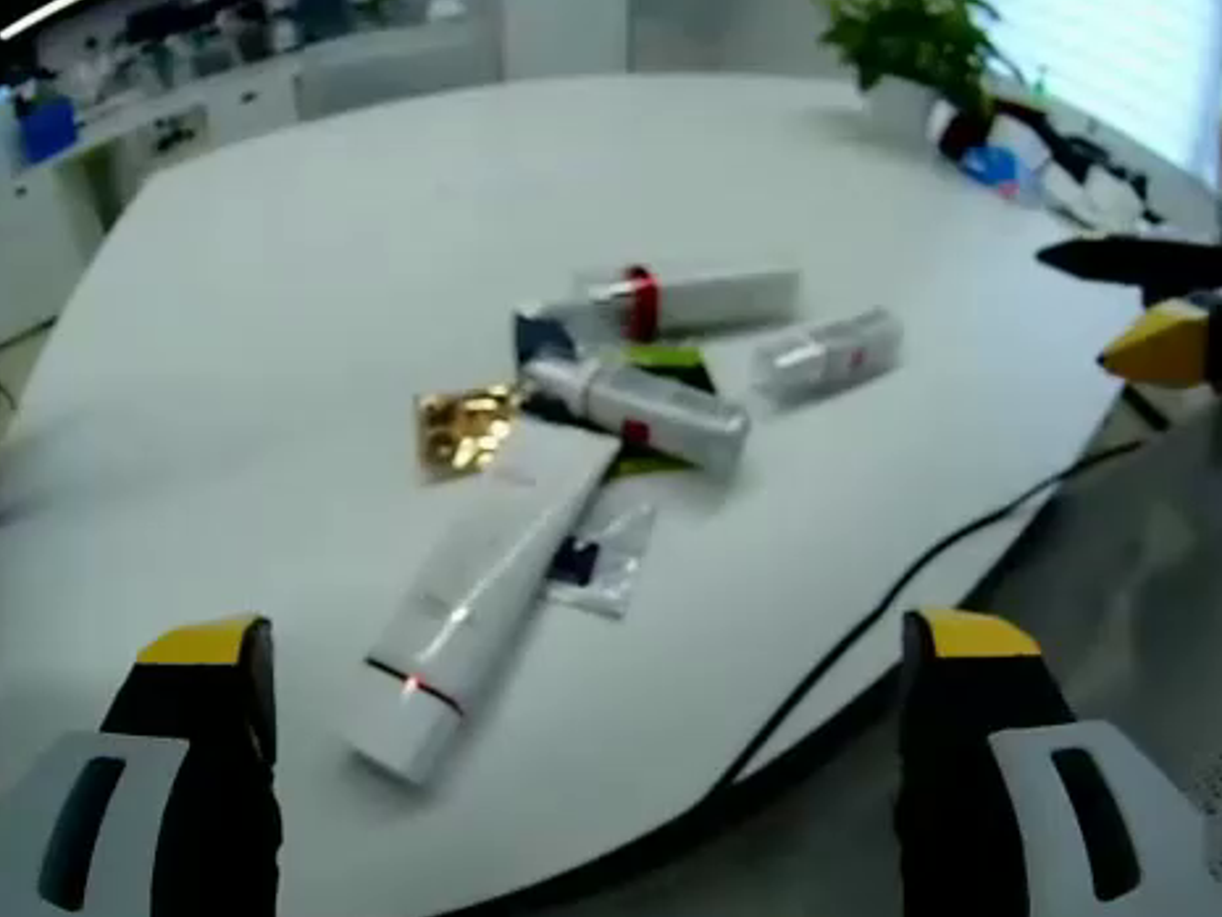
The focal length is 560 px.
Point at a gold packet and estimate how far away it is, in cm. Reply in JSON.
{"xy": [463, 426], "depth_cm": 30.9}
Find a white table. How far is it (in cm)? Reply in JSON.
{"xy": [279, 264], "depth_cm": 47.5}
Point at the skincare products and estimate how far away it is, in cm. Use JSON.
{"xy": [634, 382], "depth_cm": 28.9}
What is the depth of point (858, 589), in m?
0.226
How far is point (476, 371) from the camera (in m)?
0.349
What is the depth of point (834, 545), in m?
0.246
